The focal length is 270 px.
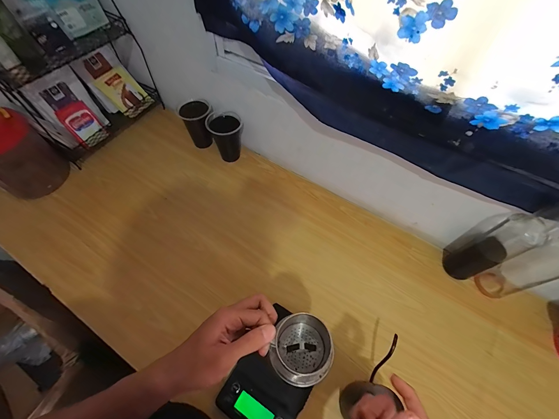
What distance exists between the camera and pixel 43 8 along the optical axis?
1.805 ft

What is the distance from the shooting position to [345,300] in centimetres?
54.9

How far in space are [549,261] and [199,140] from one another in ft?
2.66

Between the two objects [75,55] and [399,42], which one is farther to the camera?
[75,55]

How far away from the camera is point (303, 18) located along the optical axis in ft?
1.37

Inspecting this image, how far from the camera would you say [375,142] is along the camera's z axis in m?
0.49

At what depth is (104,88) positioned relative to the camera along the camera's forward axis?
2.384ft

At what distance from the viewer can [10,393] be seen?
803 mm

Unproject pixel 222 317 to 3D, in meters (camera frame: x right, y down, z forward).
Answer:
(-0.066, 0.125, 0.307)

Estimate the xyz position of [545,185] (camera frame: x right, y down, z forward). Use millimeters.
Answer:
(398, -35, 396)

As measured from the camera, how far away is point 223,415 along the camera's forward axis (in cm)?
43.9

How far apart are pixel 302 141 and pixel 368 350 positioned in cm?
45.7

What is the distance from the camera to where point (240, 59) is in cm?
55.6

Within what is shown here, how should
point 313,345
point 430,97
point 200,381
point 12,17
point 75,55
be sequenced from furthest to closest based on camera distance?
point 75,55 > point 12,17 > point 430,97 > point 313,345 > point 200,381

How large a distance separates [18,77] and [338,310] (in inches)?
31.19

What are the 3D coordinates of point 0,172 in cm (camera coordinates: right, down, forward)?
(-64.2, -8.6, 61.0)

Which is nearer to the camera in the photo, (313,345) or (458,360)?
(313,345)

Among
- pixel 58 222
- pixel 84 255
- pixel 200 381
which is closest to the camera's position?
pixel 200 381

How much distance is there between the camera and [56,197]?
683 mm

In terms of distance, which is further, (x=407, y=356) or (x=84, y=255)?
(x=84, y=255)

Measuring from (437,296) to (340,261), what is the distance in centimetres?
21.5

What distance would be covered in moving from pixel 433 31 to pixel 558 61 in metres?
0.13

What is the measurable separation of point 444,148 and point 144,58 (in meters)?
0.76
